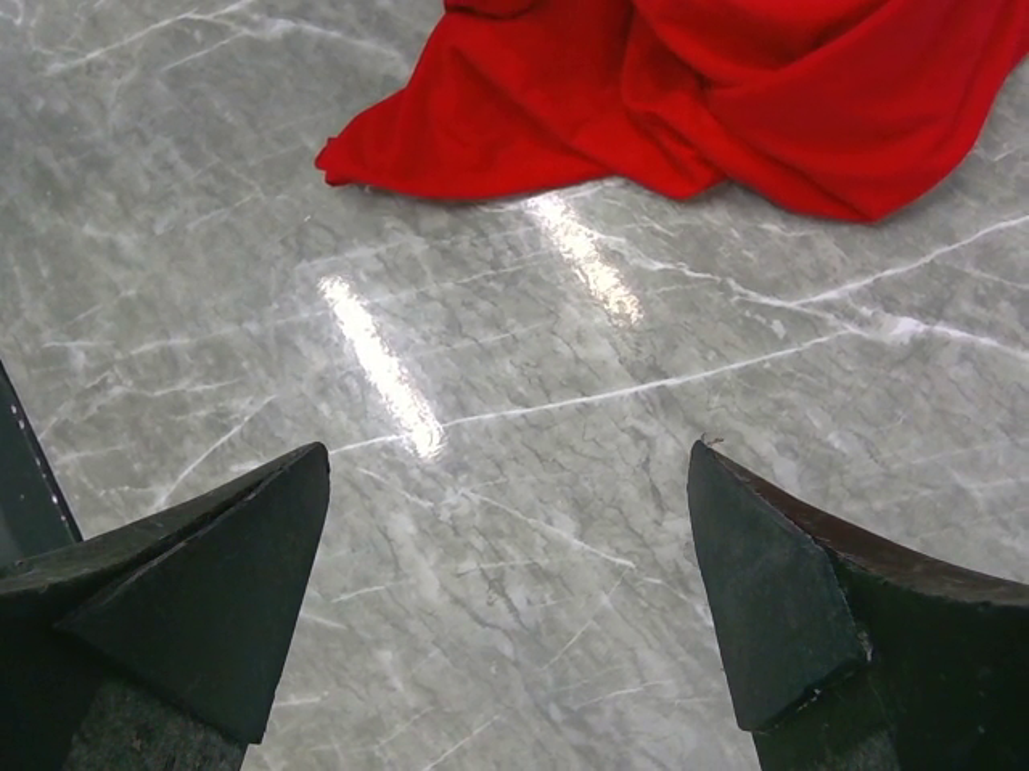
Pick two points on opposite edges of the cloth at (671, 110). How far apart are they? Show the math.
Actual size ≈ 28.7 cm
Edge pixels: (368, 110), (988, 110)
Apparent size = 988 − 368 = 620 px
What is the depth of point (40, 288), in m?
0.392
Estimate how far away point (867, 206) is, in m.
0.285
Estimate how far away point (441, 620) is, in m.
0.322
